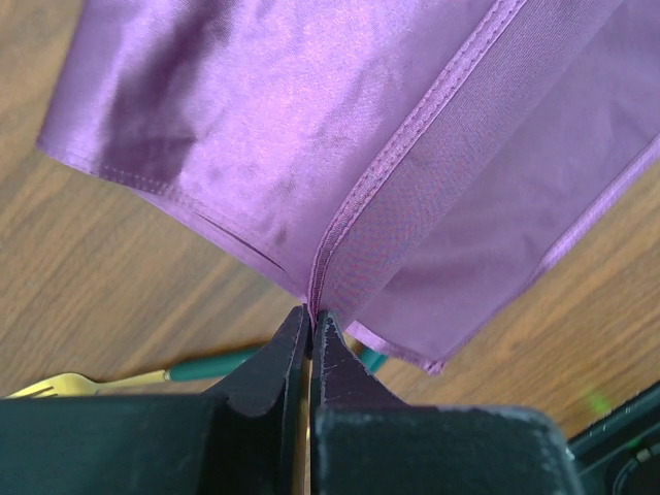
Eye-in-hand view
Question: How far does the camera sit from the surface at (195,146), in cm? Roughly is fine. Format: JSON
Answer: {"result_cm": 19}

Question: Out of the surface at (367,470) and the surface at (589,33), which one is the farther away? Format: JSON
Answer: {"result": "surface at (589,33)"}

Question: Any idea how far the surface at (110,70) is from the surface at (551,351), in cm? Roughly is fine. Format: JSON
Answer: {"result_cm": 27}

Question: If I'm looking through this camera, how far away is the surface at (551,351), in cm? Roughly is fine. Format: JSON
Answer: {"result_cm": 23}

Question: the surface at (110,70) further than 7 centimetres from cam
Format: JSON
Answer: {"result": true}

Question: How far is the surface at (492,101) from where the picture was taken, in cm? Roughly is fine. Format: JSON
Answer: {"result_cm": 18}

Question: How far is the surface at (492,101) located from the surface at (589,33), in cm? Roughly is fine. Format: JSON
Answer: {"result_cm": 5}

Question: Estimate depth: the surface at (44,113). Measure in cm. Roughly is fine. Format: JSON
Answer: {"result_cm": 19}

